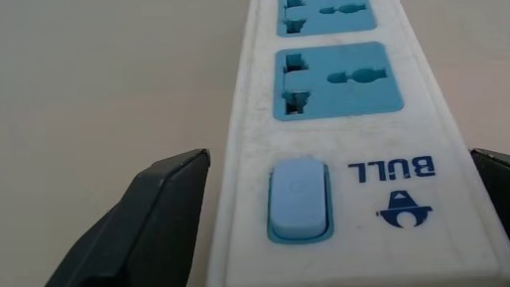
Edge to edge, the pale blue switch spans 11 mm.
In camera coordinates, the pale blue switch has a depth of 73 mm.
